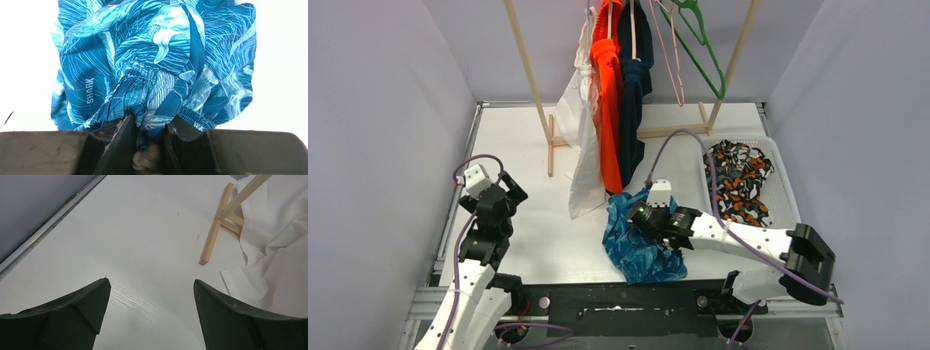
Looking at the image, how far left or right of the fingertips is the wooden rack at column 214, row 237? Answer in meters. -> right 0.141
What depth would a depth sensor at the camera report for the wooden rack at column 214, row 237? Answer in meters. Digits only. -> 0.371
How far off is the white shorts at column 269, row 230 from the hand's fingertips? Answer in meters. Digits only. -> 0.365
